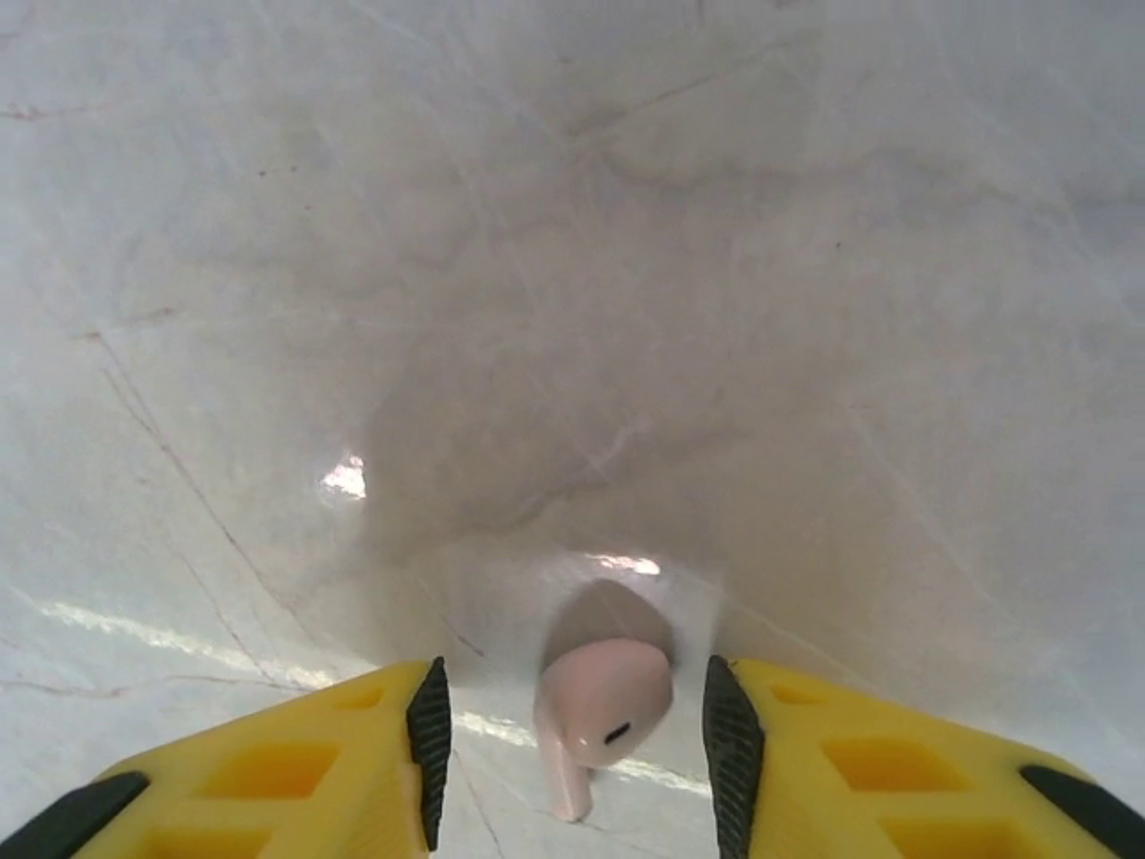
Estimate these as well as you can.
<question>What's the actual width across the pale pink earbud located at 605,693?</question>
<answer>Around 0.015 meters, I'd say.</answer>
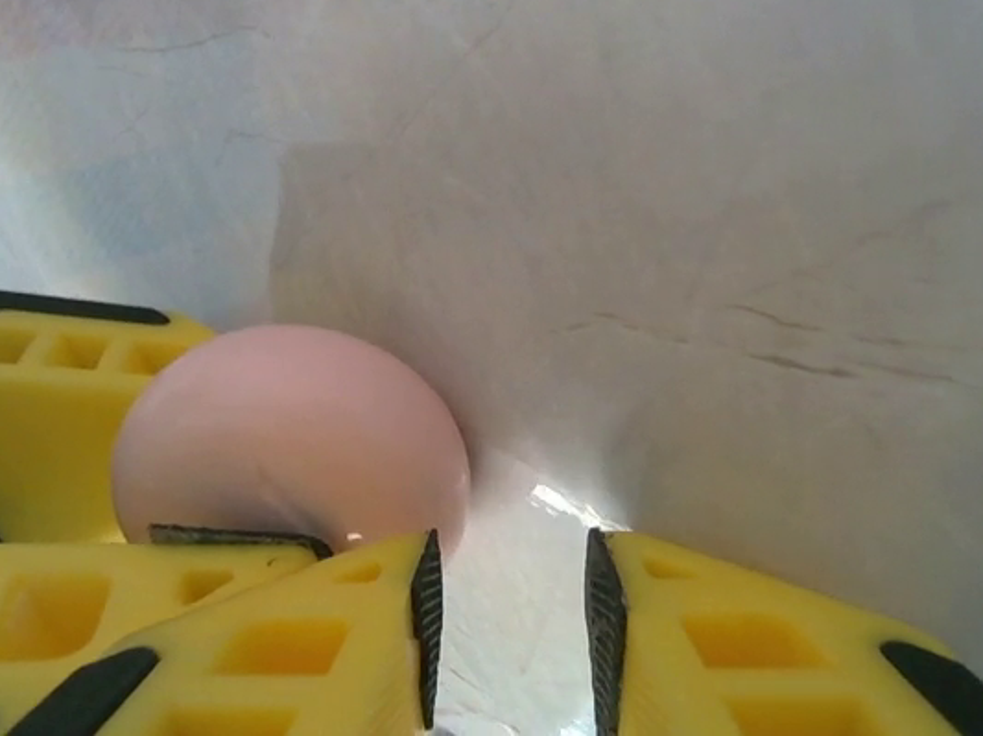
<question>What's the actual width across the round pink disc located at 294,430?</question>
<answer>Around 0.026 meters, I'd say.</answer>
